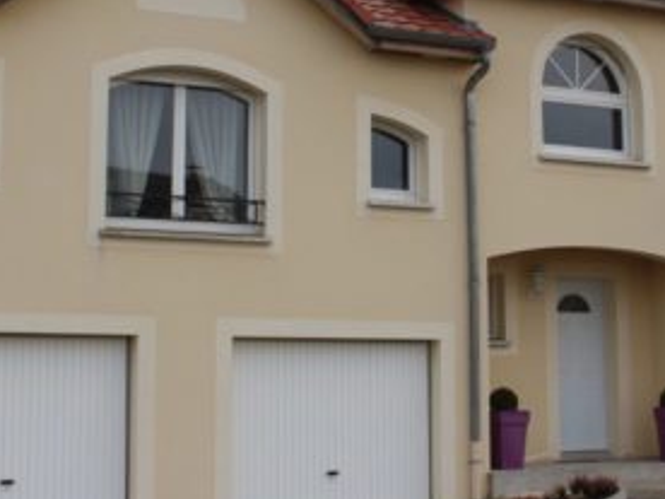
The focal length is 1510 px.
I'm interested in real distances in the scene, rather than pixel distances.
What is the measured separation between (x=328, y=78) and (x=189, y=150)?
5.38 feet

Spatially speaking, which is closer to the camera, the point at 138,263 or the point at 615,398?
the point at 138,263

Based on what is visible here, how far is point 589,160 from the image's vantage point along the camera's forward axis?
1691 cm

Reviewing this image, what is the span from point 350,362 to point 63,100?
3896mm

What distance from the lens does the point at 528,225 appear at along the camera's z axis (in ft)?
54.0

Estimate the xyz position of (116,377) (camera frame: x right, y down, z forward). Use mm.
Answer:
(-1994, 1178, 14197)

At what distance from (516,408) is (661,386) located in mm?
2728

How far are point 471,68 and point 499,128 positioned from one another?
77 cm

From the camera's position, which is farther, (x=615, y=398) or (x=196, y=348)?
(x=615, y=398)

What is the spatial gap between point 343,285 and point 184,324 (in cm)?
173

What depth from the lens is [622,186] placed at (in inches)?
676

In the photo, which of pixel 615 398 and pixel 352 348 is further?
pixel 615 398

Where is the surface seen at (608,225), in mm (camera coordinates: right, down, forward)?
(3119, -270, 16982)

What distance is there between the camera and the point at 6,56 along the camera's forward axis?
13.8m

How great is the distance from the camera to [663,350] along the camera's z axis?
1825 cm

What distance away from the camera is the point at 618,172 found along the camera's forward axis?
17.1m

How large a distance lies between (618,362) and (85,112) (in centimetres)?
758

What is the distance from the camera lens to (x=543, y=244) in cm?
1648

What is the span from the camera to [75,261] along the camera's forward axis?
13926mm

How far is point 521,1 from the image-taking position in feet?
54.4

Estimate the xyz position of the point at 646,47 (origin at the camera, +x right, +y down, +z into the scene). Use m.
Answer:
(3.68, -2.36, 17.45)
